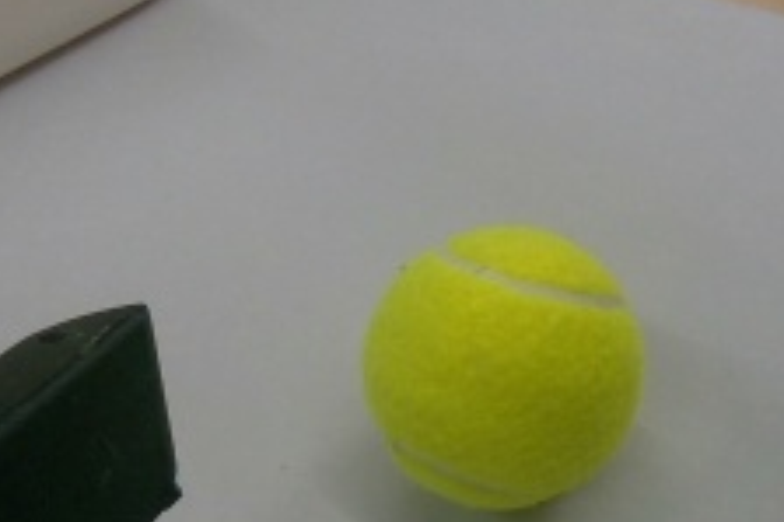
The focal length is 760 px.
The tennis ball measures 6 centimeters across.
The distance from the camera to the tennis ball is 15 centimeters.
